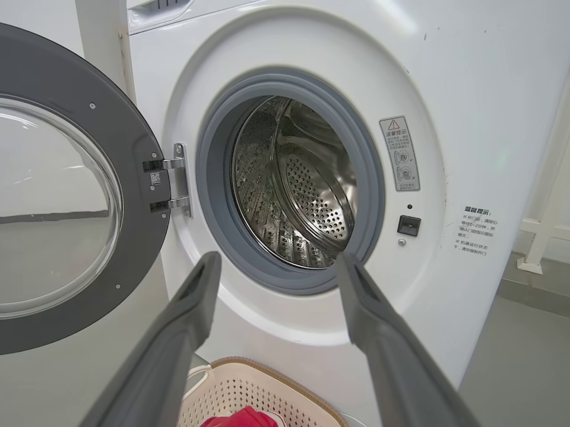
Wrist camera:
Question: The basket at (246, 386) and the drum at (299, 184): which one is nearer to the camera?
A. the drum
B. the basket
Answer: B.

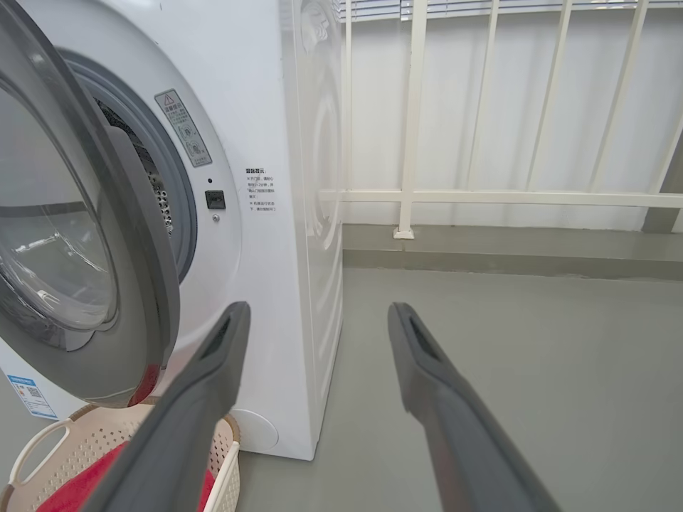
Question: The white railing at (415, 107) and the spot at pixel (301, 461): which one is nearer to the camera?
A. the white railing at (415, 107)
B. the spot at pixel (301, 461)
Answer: B.

